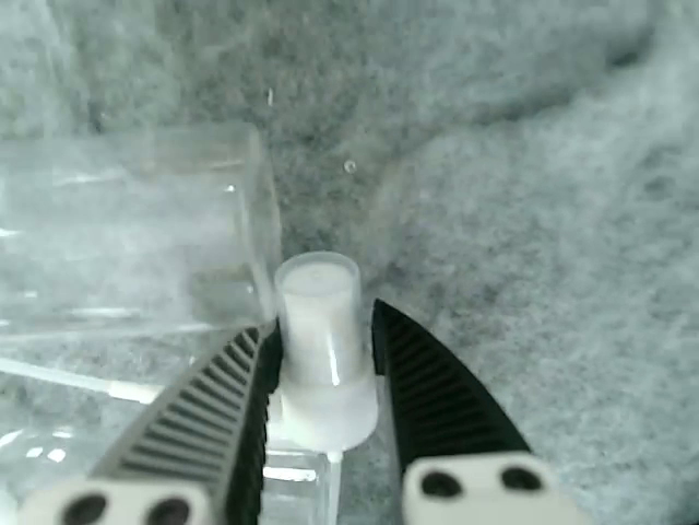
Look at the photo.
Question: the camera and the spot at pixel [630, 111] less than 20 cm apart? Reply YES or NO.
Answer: YES

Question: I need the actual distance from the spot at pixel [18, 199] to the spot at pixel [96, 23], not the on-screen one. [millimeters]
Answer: about 50 mm

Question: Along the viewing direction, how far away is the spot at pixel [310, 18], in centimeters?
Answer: about 10.2 cm

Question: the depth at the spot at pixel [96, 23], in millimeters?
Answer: about 103 mm

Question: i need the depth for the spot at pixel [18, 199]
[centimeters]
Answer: about 12.4 cm

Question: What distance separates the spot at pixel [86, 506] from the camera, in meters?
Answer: about 0.072 m

